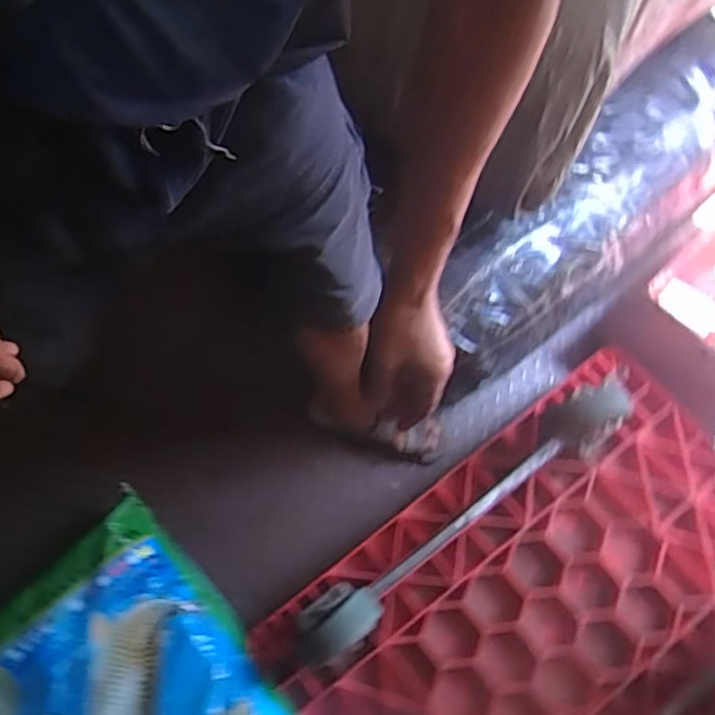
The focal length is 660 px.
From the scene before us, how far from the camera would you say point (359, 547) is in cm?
125.0

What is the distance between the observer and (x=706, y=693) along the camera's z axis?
1.160 metres

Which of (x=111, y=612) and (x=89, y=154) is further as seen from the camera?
(x=111, y=612)

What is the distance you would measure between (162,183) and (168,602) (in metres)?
0.721

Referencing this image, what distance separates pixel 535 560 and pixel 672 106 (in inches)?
34.42

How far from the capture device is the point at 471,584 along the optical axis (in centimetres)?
120.8

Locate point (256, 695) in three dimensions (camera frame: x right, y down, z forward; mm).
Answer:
(-169, 549, 1031)

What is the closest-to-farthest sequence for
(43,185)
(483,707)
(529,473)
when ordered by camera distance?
(43,185) → (483,707) → (529,473)

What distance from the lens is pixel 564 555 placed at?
1252 mm

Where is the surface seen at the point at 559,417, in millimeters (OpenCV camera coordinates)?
(366, 119, 1340)

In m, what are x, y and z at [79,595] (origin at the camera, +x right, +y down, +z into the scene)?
(-0.456, 0.389, 0.999)

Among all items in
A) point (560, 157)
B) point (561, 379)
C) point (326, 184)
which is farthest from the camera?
point (561, 379)

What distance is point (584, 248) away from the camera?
1222mm

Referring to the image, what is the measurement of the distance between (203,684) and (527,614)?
1.846ft

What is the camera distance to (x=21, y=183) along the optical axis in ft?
1.891

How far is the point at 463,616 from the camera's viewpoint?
1178 mm

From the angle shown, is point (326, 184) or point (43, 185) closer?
point (43, 185)

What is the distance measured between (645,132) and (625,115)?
5.3 centimetres

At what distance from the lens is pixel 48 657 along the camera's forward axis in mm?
960

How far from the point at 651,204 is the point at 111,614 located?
1201mm

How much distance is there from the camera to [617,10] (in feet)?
2.977

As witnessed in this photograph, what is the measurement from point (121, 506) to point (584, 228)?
0.931 metres
